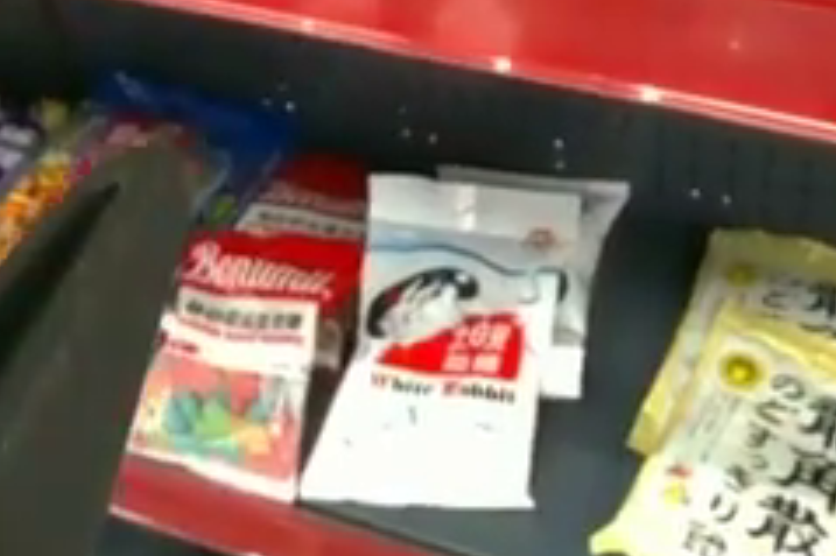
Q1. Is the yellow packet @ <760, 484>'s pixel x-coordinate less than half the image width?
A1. no

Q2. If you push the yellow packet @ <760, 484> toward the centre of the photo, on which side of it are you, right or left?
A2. right

